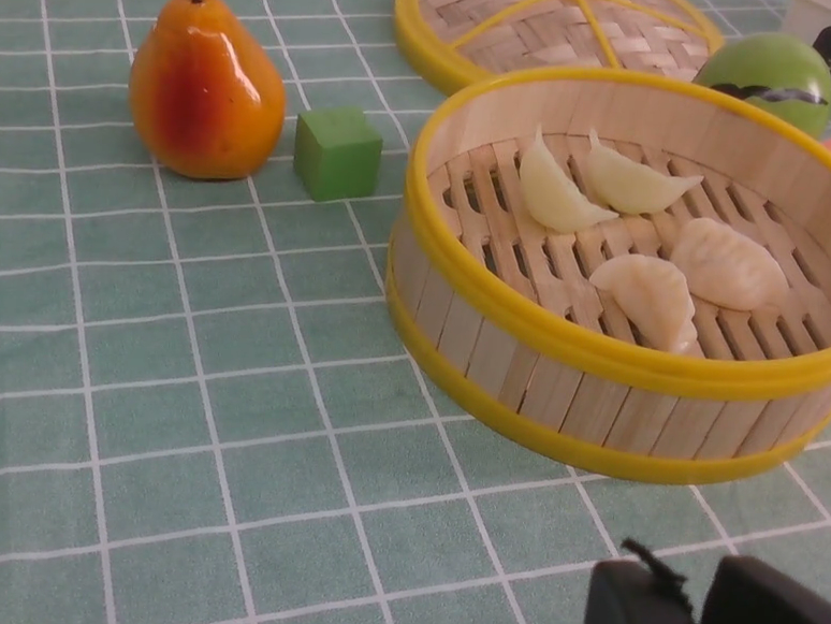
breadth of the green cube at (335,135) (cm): 4.6
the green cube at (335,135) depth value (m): 0.496
